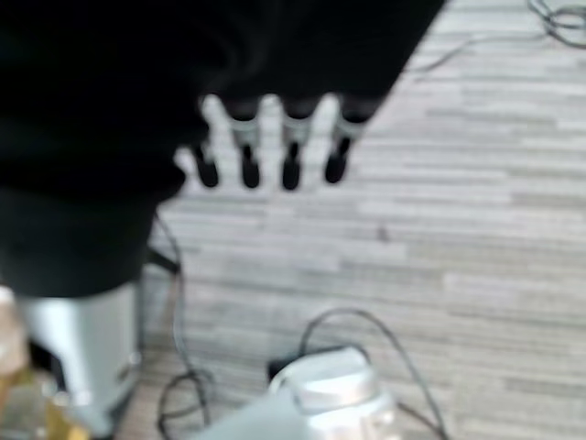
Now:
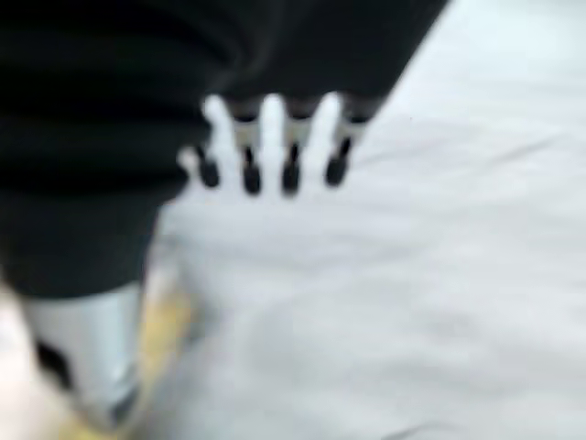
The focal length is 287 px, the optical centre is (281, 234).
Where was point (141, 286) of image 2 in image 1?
on the gripper
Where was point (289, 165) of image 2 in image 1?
on the gripper
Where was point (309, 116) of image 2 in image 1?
on the gripper
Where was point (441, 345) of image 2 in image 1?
[382, 254]
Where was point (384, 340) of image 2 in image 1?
[331, 258]
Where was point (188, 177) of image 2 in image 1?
on the gripper
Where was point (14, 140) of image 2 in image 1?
on the gripper
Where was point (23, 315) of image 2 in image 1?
on the gripper
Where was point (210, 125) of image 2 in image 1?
on the gripper
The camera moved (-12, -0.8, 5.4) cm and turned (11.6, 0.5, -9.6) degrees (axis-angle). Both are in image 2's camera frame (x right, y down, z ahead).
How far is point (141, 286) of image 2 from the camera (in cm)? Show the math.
In image 1: it moves with the camera, so can't triangulate
Depth: about 8.5 cm
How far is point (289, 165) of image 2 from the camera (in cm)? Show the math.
In image 1: it moves with the camera, so can't triangulate
Depth: about 15.0 cm
